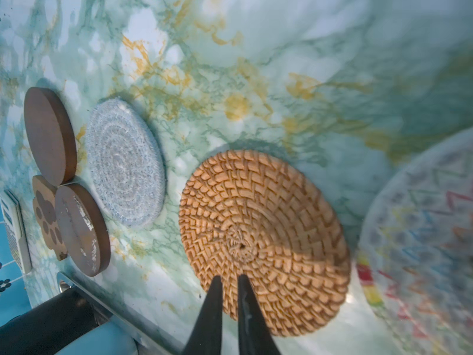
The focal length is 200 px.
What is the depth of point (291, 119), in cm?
9.5
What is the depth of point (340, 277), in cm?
9.2
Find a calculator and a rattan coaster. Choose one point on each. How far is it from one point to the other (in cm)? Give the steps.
Calculator: pixel (8, 201), depth ≈ 39.8 cm
Rattan coaster: pixel (260, 226), depth ≈ 11.0 cm
Gap in the image plane ≈ 46.1 cm
Depth gap = 39.8 - 11.0 = 28.8 cm
Straight-line distance = sqrt(gap in the image plane^2 + depth gap^2) = sqrt(46.1^2 + 28.8^2) = 54.4 cm
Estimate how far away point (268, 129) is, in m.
0.102
